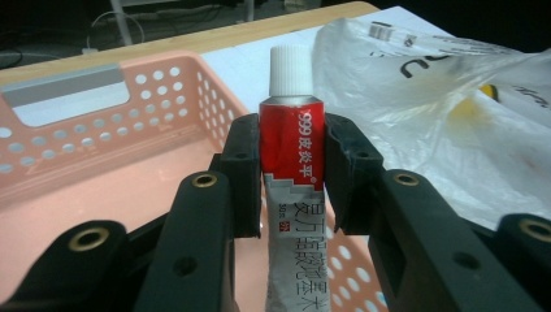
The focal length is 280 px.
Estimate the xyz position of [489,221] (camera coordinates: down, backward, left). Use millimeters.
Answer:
(62, -262, -202)

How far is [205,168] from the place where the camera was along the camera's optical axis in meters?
0.273

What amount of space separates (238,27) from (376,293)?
462 mm

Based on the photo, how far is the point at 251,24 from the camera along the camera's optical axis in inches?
19.78

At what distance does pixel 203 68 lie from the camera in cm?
24.3

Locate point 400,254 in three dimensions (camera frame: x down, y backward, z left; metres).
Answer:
(0.025, -0.072, -0.033)

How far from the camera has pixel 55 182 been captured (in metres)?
0.244

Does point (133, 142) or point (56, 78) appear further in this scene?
point (133, 142)

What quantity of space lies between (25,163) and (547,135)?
57.5cm

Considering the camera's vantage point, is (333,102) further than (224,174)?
Yes

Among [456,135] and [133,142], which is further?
[456,135]

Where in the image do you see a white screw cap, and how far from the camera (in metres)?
[291, 72], 0.103 metres

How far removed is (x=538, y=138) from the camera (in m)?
0.355

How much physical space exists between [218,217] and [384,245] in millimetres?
46

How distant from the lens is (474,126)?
0.353 m

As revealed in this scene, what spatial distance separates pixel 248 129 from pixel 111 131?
8.33 inches

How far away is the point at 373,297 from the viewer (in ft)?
0.507

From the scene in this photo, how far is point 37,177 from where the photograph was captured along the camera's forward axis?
0.797 feet
